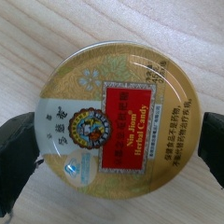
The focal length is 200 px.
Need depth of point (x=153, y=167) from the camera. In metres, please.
About 0.090 m from the camera.
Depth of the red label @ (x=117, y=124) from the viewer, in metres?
That's 0.083 m.
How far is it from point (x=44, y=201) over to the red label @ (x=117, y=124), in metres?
I get 0.075 m.
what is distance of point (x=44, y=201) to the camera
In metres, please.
0.120 m, roughly.
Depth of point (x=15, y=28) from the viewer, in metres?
Estimated at 0.091 m.
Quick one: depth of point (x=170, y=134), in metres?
It's 0.086 m away.
